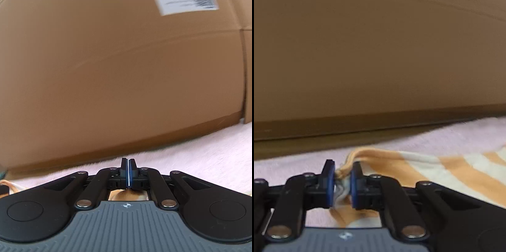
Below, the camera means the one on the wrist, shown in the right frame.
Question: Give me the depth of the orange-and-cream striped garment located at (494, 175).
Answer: 22.5 cm

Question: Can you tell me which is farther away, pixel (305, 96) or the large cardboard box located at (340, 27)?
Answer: pixel (305, 96)

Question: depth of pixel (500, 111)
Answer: 37.0 cm

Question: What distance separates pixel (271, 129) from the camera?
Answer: 24.2 cm

